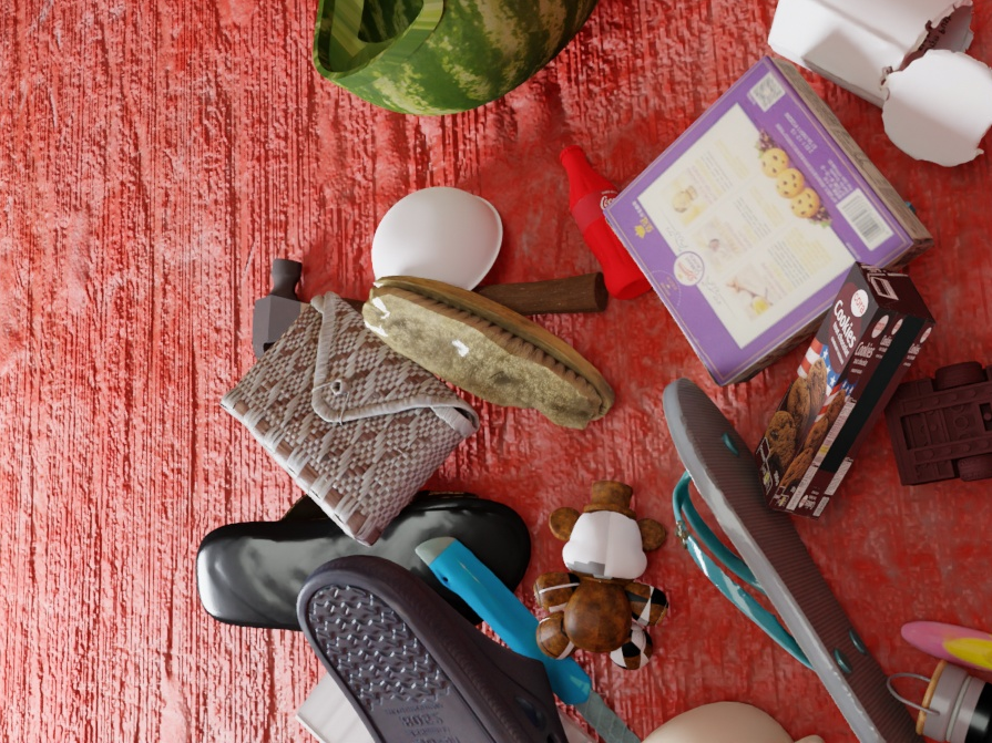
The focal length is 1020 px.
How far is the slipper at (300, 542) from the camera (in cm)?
76.6
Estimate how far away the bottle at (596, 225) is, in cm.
71.3
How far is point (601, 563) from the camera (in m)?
0.63
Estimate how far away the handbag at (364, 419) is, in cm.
75.0
